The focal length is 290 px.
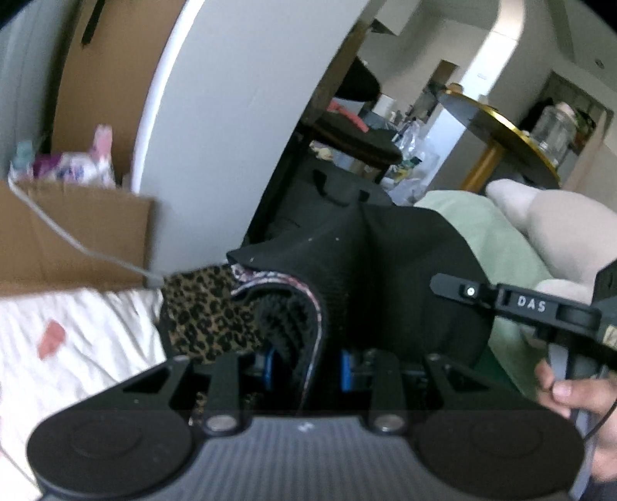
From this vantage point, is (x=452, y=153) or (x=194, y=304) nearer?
(x=194, y=304)

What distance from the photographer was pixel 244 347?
0.435 m

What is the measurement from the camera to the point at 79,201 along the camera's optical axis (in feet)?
1.012

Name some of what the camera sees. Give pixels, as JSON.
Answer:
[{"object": "beige cushion", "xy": [558, 231]}, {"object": "grey cable", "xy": [58, 227]}]

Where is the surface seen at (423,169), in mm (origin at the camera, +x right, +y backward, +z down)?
(922, -2008, -791)

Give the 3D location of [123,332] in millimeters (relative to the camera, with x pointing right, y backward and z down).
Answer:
(-308, -401, 105)

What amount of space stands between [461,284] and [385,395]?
16.2 cm

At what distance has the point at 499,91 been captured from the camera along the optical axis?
1138 millimetres

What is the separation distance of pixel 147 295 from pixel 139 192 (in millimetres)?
199

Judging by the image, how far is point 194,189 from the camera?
0.418 meters

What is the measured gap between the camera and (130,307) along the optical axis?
43.7 cm

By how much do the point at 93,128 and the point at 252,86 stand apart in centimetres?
45.1

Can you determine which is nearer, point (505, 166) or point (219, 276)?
point (219, 276)

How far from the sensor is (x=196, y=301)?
45.5cm

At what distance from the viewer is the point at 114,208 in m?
0.345

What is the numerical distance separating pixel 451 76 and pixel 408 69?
56.1 cm

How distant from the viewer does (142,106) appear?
50.7cm
